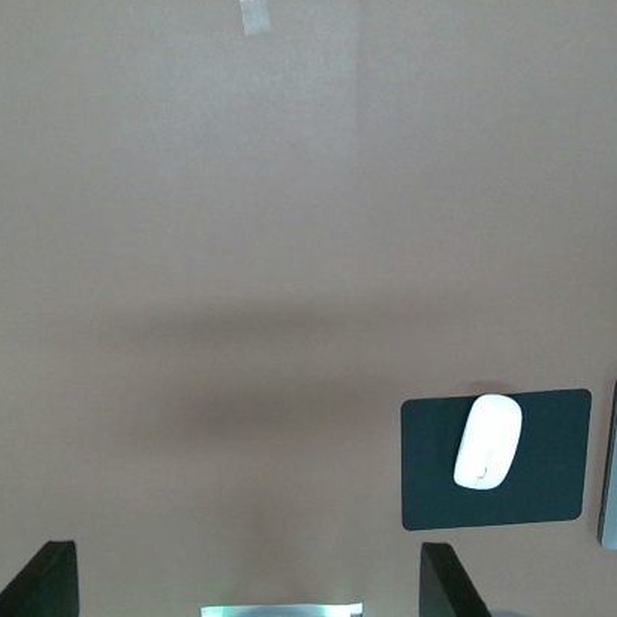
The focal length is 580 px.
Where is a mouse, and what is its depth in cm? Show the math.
Location: (490, 442)
Edges: (463, 436), (515, 449)
Size in the image = sqrt((515 - 463)^2 + (449 - 436)^2) = 54 px
True size ≈ 6.0 cm
Depth = focal length * true size / size in the image = 580 * 6.0 / 54 = 64.4 cm
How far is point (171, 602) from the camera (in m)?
0.701
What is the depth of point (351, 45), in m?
0.526
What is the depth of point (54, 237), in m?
0.575
